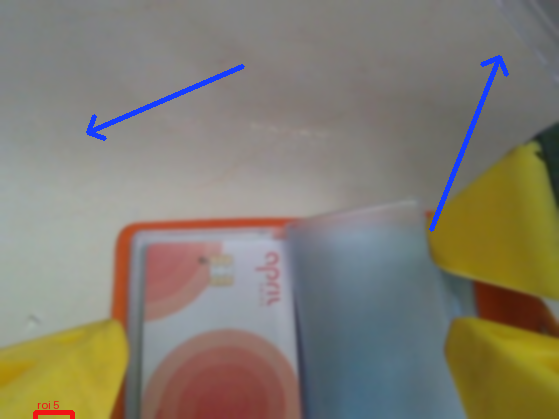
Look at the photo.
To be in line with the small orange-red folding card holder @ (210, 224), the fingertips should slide 0.031 m to the left.
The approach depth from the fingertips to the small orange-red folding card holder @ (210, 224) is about 0.055 m.
